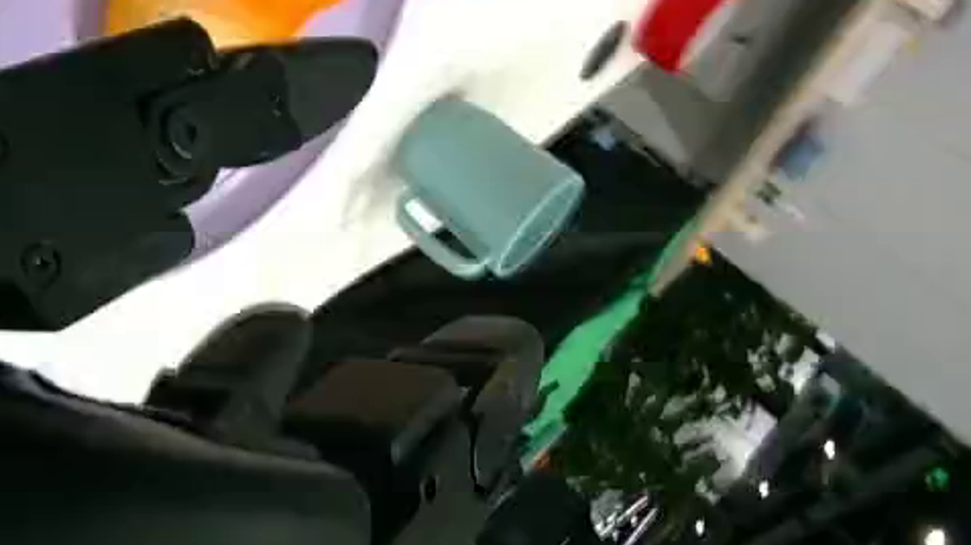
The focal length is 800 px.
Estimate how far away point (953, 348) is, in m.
2.25
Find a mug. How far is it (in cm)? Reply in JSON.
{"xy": [497, 190], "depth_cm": 46.4}
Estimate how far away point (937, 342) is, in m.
2.27
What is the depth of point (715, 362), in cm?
410.0
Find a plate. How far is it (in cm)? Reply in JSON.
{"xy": [31, 1], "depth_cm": 22.2}
